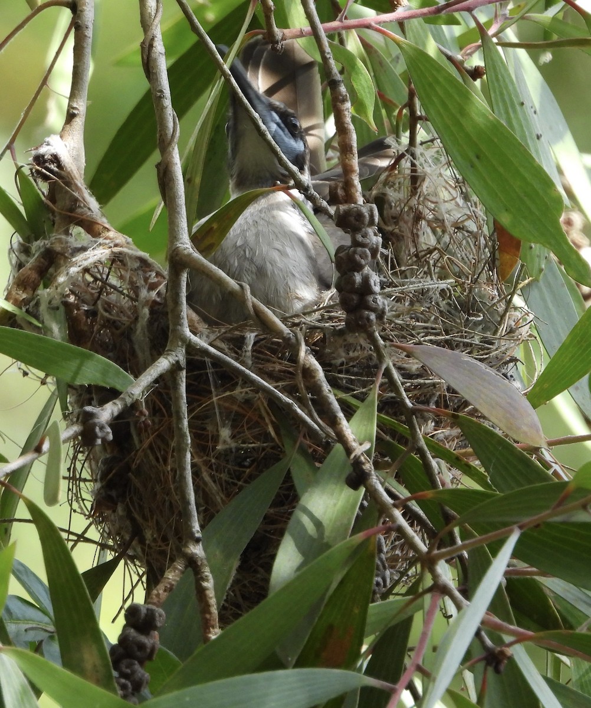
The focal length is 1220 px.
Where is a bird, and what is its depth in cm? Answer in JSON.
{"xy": [272, 215], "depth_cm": 52.9}
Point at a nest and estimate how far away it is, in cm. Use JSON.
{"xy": [242, 413], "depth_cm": 43.2}
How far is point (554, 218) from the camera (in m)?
0.381
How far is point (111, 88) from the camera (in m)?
0.664
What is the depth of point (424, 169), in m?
0.496
